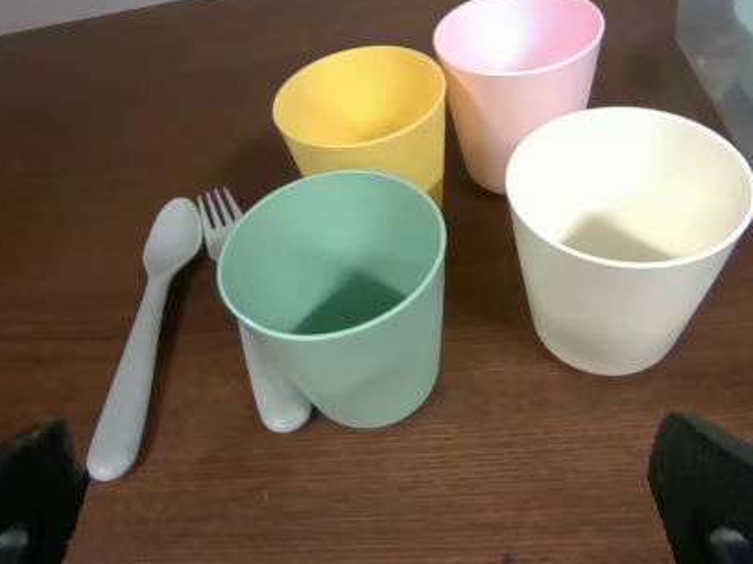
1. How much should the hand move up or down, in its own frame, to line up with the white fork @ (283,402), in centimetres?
10.2 down
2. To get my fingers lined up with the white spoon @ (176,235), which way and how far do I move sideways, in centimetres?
10.9 left
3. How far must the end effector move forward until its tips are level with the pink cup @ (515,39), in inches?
9.9
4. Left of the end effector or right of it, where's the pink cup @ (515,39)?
right
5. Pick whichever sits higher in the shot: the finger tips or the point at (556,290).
The point at (556,290).
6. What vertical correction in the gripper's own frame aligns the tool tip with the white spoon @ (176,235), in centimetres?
7.4 down
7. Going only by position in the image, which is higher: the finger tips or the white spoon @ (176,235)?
The white spoon @ (176,235).
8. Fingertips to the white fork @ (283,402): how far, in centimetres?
16.5
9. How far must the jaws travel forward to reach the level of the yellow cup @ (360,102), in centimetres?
22.7
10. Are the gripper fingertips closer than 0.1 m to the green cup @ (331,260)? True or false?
False.
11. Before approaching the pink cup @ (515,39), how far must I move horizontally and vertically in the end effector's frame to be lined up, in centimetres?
7.4 right / 2.7 up
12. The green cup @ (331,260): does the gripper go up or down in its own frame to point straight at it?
down
